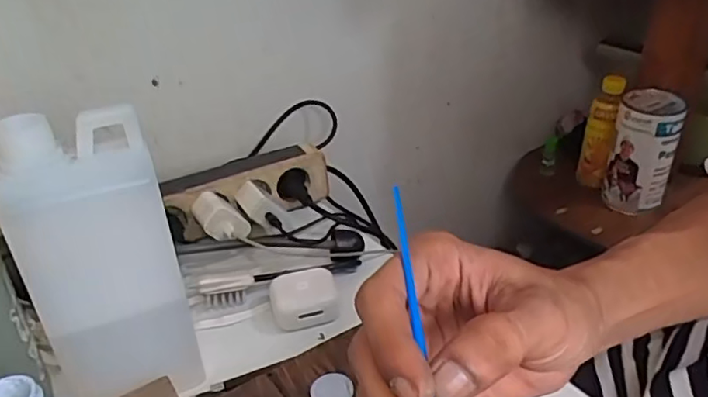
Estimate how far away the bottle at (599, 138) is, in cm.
91.7
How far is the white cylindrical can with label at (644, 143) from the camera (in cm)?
87.1
